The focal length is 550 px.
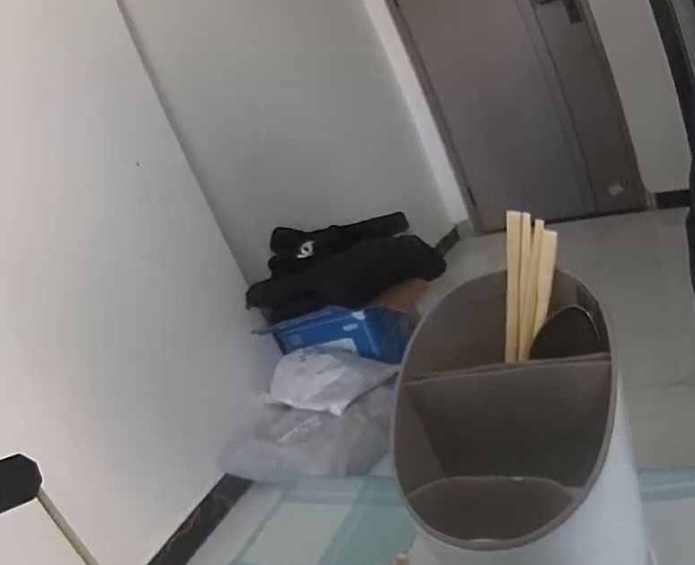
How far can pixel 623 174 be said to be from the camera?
2.194 metres

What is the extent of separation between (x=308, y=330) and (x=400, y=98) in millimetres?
1437

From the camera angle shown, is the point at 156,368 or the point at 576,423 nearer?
the point at 576,423

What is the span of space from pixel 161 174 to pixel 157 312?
0.353 m

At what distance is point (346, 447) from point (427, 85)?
6.167ft

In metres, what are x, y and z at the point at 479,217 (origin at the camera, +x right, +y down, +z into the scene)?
(0.624, -0.332, 2.643)

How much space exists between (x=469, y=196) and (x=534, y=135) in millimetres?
449

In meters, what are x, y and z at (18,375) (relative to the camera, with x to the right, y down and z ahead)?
(-0.654, 0.137, 0.955)

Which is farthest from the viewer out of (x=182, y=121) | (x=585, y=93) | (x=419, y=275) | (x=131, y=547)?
(x=585, y=93)

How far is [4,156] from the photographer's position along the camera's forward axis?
39.69 inches

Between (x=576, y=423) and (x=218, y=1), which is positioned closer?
(x=576, y=423)

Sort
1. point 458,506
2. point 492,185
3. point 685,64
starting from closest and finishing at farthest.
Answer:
point 458,506 → point 685,64 → point 492,185

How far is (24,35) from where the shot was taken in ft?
3.482

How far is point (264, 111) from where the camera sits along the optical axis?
1.712 metres

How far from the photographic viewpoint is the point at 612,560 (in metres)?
0.198

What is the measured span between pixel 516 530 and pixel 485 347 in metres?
0.098

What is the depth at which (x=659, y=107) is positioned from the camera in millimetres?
1984

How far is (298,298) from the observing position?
1.379 metres

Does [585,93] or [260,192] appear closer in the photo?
[260,192]

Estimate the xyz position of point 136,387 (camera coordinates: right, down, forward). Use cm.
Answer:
(-47.2, 20.9, 116.2)

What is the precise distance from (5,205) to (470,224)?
210.4cm

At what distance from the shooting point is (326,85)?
79.35 inches

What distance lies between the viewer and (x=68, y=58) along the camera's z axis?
115.6 centimetres
